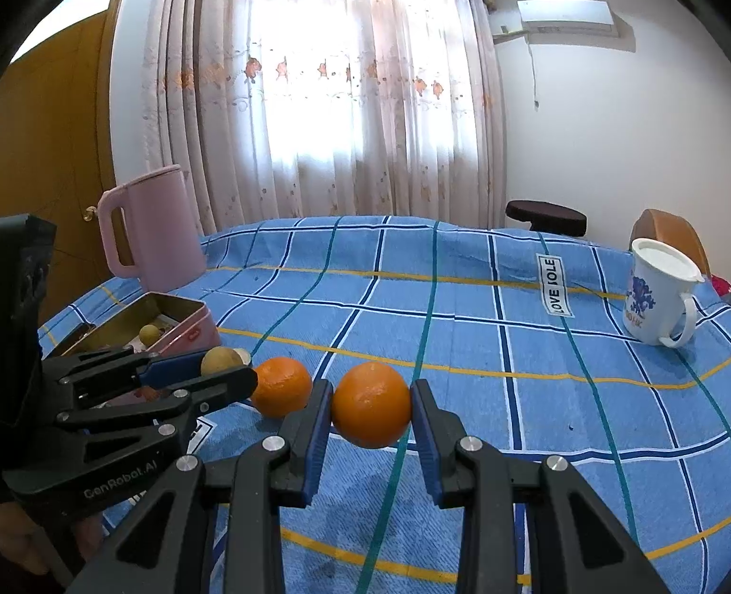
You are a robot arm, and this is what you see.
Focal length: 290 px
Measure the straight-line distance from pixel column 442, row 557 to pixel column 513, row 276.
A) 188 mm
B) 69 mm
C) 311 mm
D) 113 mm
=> C)
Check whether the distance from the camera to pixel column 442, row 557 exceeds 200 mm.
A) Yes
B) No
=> B)
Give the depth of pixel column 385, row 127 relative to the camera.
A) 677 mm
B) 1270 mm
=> B)
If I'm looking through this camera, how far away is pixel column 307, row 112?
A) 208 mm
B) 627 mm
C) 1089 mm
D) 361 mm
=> C)
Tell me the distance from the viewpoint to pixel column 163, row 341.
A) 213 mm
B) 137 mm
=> A)
